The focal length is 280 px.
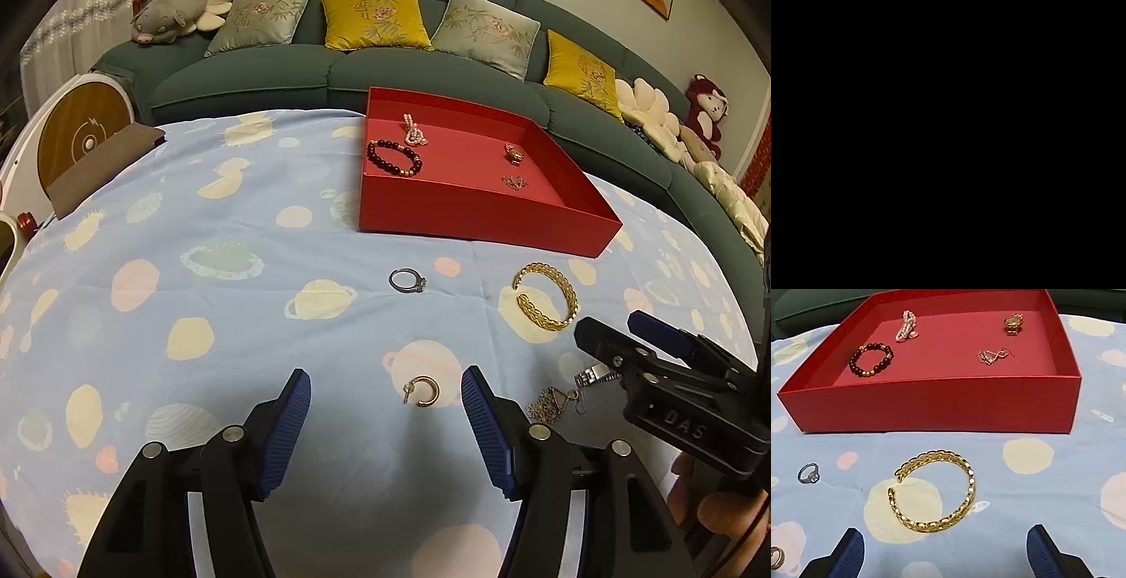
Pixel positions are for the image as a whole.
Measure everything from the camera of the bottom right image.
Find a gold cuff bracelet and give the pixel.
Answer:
[969,487]

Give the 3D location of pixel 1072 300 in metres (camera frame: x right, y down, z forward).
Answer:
(0.369, -0.406, 0.726)

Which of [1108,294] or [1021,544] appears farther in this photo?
[1108,294]

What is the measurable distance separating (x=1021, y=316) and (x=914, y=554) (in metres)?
0.309

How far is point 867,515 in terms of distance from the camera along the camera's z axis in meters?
0.175

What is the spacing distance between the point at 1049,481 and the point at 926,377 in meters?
0.160

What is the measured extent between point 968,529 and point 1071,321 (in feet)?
0.970

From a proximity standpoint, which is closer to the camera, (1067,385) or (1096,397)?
(1067,385)

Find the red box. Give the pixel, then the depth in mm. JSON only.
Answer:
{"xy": [934, 409], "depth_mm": 199}

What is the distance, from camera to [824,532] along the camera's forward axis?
0.170 meters

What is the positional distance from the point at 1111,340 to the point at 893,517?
0.976ft

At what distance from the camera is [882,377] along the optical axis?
0.288 meters

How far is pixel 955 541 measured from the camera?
154mm

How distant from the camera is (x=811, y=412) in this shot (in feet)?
0.729

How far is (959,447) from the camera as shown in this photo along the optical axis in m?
0.203

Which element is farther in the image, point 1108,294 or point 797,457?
point 1108,294

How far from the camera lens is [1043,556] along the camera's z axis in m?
0.092

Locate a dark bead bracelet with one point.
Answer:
(872, 360)

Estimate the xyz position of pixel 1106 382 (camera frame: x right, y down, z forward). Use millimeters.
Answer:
(144, -49, 228)

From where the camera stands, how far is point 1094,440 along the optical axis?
18.6cm

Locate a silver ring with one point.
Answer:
(809, 474)
